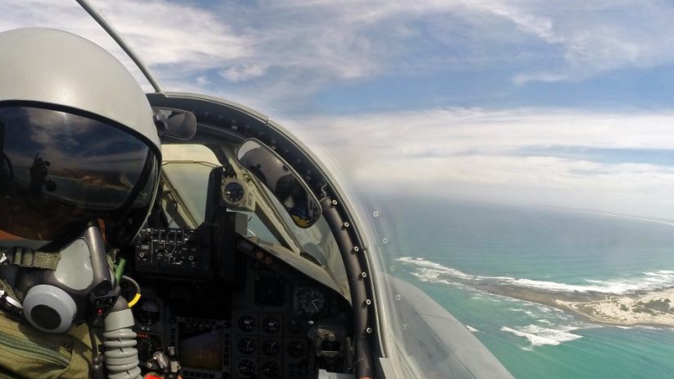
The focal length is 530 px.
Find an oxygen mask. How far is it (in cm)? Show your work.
Location: (59, 281)
Edge pixels: (5, 281), (114, 280)
Span in the image = sqrt((114 - 5)^2 + (281 - 280)^2) = 109 px
Actual span: about 11.9 cm
Distance = focal length * actual span / span in the image = 530 * 11.9 / 109 = 57.9 cm
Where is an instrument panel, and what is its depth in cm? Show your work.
Location: (232, 321)
Edge pixels: (134, 276), (343, 363)
Span in the image = sqrt((343 - 134)^2 + (363 - 276)^2) = 226 px
Actual span: about 56.1 cm
Distance = focal length * actual span / span in the image = 530 * 56.1 / 226 = 131.6 cm
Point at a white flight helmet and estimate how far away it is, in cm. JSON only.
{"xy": [34, 143], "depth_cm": 54.6}
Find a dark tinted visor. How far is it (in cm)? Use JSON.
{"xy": [56, 173], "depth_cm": 56.2}
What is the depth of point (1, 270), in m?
0.569
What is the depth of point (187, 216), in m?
1.396
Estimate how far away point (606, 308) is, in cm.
54.1
